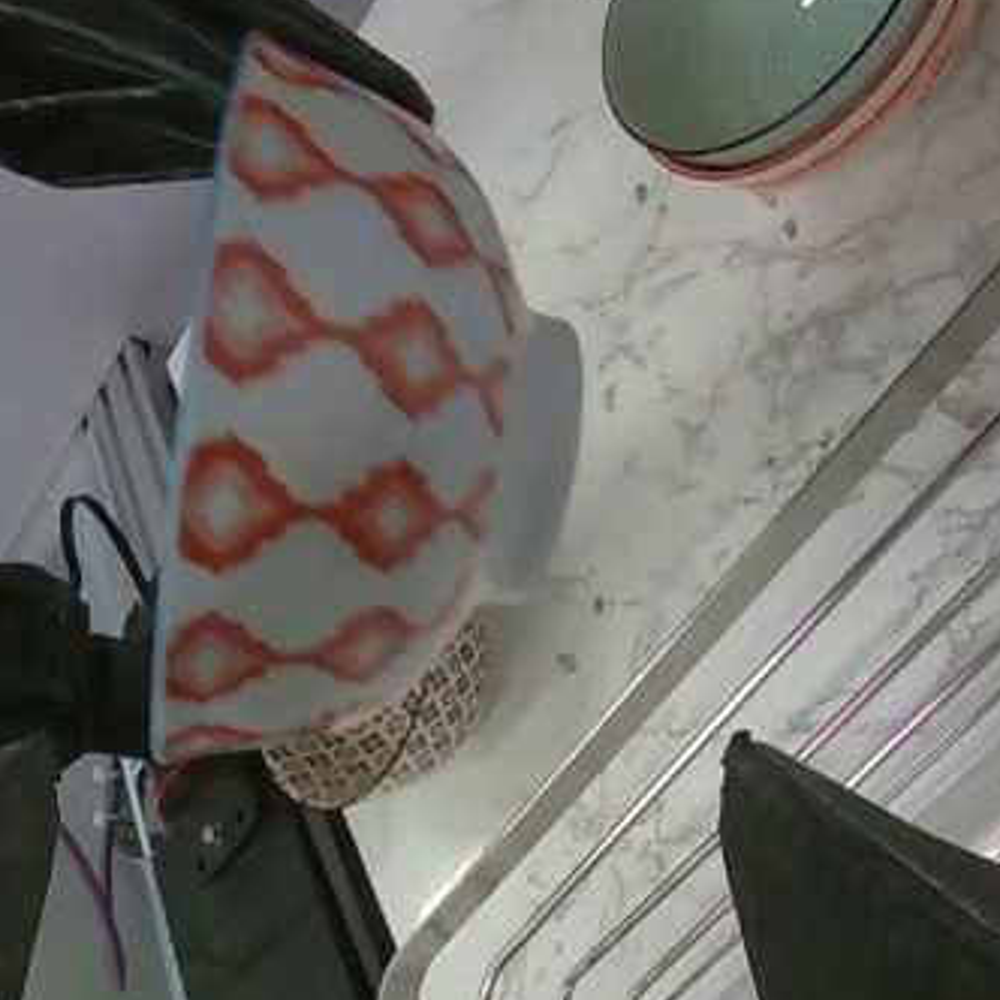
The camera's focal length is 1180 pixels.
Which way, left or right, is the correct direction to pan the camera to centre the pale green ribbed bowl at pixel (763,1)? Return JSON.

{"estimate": "right"}

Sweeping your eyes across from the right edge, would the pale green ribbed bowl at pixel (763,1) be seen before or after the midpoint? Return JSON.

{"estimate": "before"}

